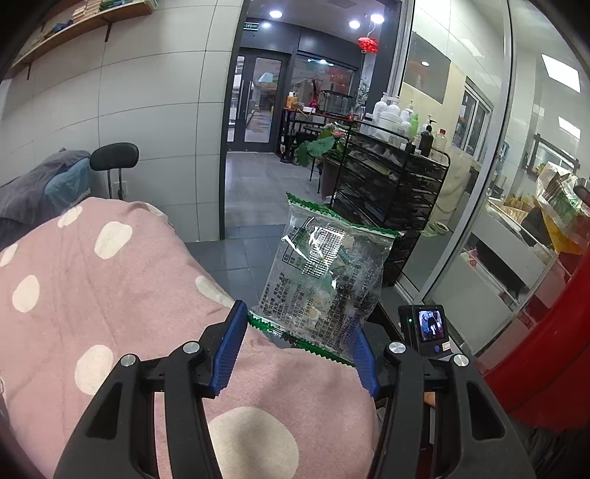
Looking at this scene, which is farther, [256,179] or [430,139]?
[256,179]

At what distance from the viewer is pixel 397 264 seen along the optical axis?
4.047 feet

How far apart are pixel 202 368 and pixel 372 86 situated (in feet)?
5.677

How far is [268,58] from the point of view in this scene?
3.053m

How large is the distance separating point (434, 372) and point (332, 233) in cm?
7.1

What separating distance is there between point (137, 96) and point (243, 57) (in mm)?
3421

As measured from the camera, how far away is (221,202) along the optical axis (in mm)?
1316

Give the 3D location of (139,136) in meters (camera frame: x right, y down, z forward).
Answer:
(-0.836, -0.592, 0.884)

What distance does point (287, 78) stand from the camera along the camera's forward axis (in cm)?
336.7

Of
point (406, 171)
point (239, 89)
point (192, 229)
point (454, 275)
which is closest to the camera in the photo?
point (406, 171)

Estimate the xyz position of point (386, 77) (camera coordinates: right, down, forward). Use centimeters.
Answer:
(60.5, -113.9, 111.4)

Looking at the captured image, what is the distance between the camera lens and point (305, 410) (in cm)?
15.0

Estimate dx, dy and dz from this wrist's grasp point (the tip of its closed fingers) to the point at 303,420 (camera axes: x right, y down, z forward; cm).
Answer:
(0.6, 10.2, 1.1)

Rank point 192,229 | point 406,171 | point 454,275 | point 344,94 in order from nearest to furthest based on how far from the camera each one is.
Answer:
point 406,171 → point 454,275 → point 192,229 → point 344,94

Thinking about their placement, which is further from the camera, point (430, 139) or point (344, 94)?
point (344, 94)

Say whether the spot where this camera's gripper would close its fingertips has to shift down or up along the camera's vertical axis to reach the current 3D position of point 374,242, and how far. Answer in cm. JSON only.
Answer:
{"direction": "up", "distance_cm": 3.7}

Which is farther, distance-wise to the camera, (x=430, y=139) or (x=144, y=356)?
(x=430, y=139)

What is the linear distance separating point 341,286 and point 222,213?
1381mm

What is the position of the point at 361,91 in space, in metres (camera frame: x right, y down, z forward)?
(1.338, -3.227, 3.738)

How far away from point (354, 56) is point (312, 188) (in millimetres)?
3365

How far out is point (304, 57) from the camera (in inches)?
125.58

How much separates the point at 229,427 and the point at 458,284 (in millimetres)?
1279

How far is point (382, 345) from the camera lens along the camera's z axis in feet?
0.263

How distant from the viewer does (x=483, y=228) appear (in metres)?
0.827

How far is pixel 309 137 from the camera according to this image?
156.00 inches

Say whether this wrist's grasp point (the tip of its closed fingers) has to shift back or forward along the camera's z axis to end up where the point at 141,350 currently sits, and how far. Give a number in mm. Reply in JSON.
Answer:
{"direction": "forward", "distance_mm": 23}

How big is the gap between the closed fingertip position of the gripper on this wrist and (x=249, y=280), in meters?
1.138
